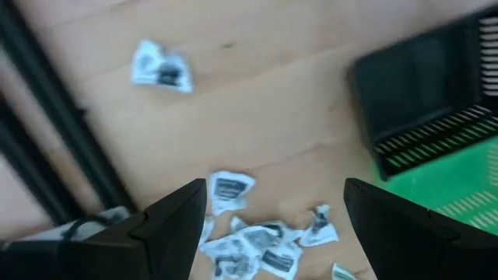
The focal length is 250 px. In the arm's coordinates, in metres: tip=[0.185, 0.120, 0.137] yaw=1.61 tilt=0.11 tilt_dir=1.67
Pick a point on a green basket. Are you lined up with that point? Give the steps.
Green basket: at (452, 185)
Going straight down, the gripper lands at: (245, 113)
Gap right in the picture ≈ 0.238 m
Gap up in the picture ≈ -0.089 m
Picture right, in the arm's axes = (cos(yaw), sin(yaw)) = (cos(1.61), sin(1.61)) = (-0.039, 0.999)
Picture up, in the arm's axes = (-sin(yaw), cos(yaw)) = (-0.999, -0.039)
Move = gap right × picture right + gap up × picture up = 0.238 × (-0.039, 0.999) + (-0.089) × (-0.999, -0.039) = (0.080, 0.241) m
Goal = tip + move = (0.185, 0.120) + (0.080, 0.241) = (0.265, 0.361) m
Distance to move = √(0.080² + 0.241²) = 0.254 m
Lined up (within 0.02 m)? 0.254 ≥ 0.02, so no
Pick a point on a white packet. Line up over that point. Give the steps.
White packet: at (230, 185)
Going straight down, the gripper lands at: (245, 113)
Gap right in the picture ≈ -0.017 m
Gap up in the picture ≈ -0.073 m
Picture right, in the arm's axes = (cos(yaw), sin(yaw)) = (cos(1.61), sin(1.61)) = (-0.039, 0.999)
Picture up, in the arm's axes = (-sin(yaw), cos(yaw)) = (-0.999, -0.039)
Move = gap right × picture right + gap up × picture up = -0.017 × (-0.039, 0.999) + (-0.073) × (-0.999, -0.039) = (0.074, -0.014) m
Goal = tip + move = (0.185, 0.120) + (0.074, -0.014) = (0.259, 0.106) m
Distance to move = √(0.074² + (-0.014)²) = 0.075 m
Already lined up (within 0.02 m)? 0.075 ≥ 0.02, so no
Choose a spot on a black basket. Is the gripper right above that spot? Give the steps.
Black basket: at (424, 82)
Going straight down, the gripper lands at: (245, 113)
Gap right in the picture ≈ 0.173 m
Gap up in the picture ≈ 0.028 m
Picture right, in the arm's axes = (cos(yaw), sin(yaw)) = (cos(1.61), sin(1.61)) = (-0.039, 0.999)
Picture up, in the arm's axes = (-sin(yaw), cos(yaw)) = (-0.999, -0.039)
Move = gap right × picture right + gap up × picture up = 0.173 × (-0.039, 0.999) + 0.028 × (-0.999, -0.039) = (-0.035, 0.172) m
Goal = tip + move = (0.185, 0.120) + (-0.035, 0.172) = (0.150, 0.292) m
Distance to move = √((-0.035)² + 0.172²) = 0.176 m
Lined up (within 0.02 m)? 0.176 ≥ 0.02, so no
